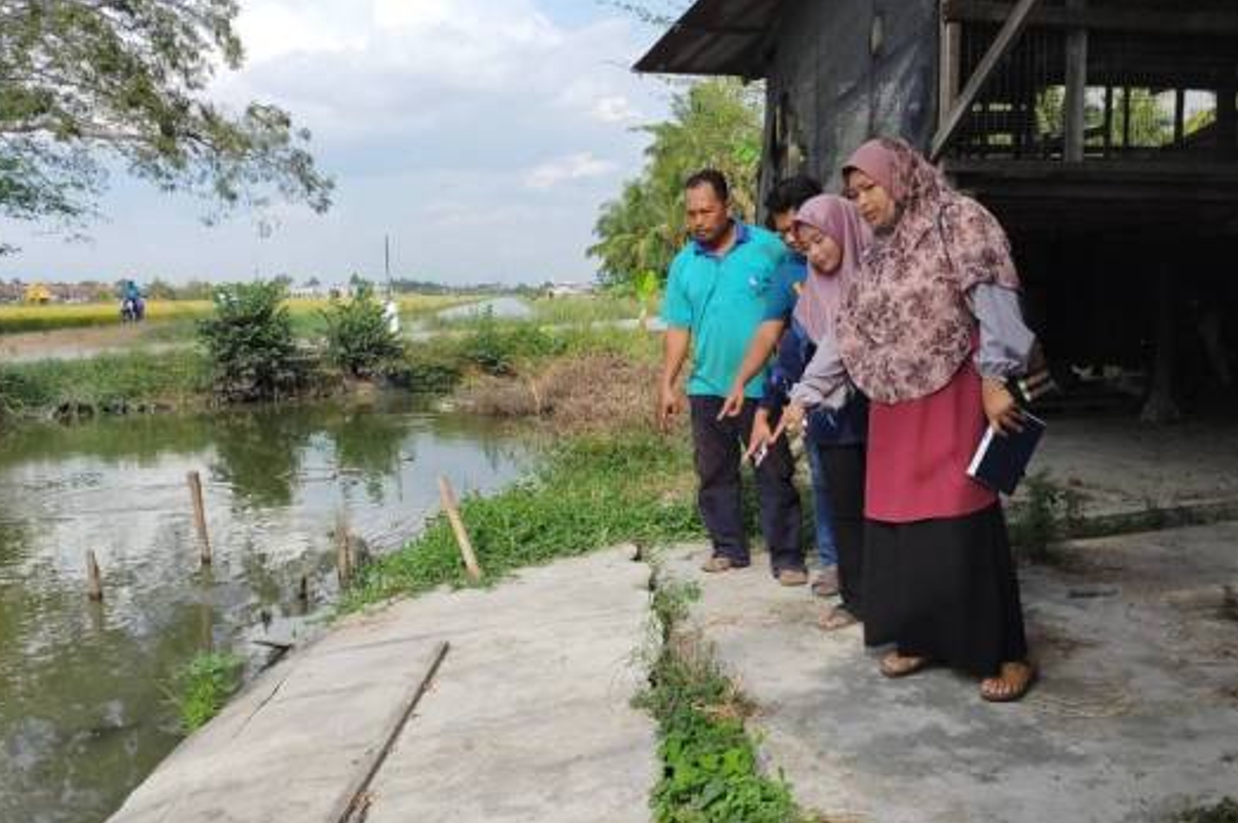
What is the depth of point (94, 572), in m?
8.570
